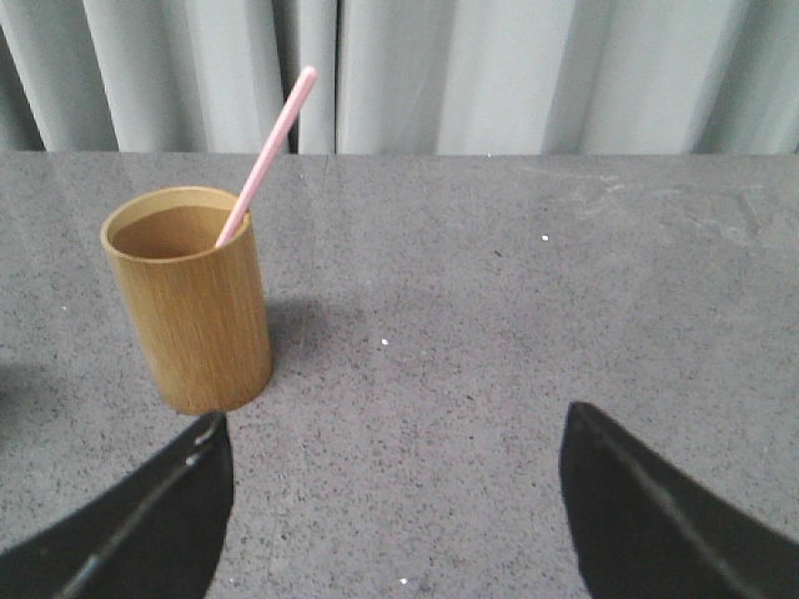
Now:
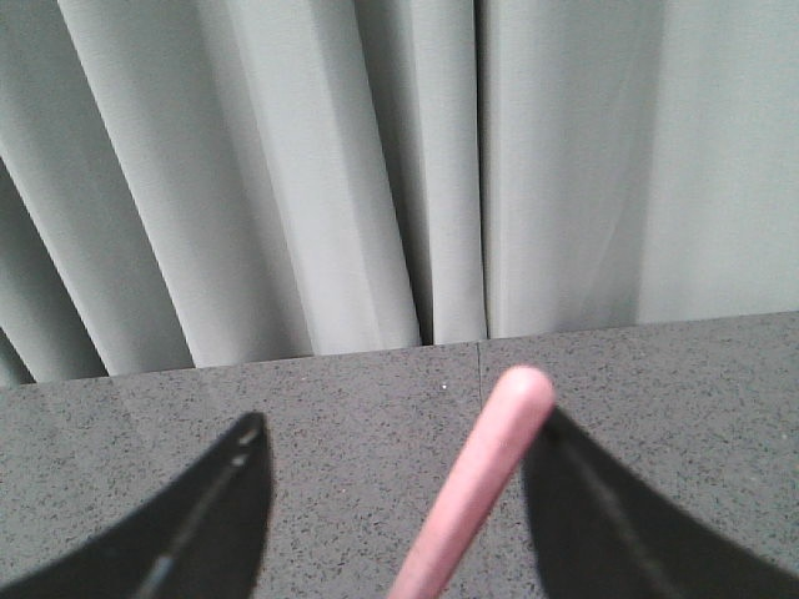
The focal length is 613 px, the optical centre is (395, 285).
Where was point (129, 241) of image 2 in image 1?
[73, 46]
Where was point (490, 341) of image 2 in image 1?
[335, 155]
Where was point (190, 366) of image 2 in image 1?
[114, 149]
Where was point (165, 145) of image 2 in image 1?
out of view
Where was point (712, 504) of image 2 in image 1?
[436, 236]
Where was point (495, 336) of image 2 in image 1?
[339, 151]
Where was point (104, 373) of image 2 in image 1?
[41, 147]
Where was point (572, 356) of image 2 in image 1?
[385, 167]
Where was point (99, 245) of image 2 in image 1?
[50, 45]
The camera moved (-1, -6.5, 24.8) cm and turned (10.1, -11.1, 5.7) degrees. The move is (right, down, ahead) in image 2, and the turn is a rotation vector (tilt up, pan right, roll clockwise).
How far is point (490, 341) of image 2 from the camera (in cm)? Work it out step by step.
Same point in image 1: (335, 155)
Lens distortion: small
Without the rotation = (335, 155) rotated by (-10.1, 11.1, -5.7) degrees = (447, 266)
Shift in y = 266 - 341 = -75 px
Pixels from centre = 266 - 285 = -19 px
Depth = (focal length * move down - pixels from centre * move ahead) / shift = (613 * (-6.5) - (-19) * 24.8) / (-75) = (-3984.5 - (-471.2)) / (-75) = -3513.3 / (-75) = 46.8 cm
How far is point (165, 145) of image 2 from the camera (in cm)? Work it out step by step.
Same point in image 1: out of view, so can't triangulate
Depth by eye ~ 42.4 cm
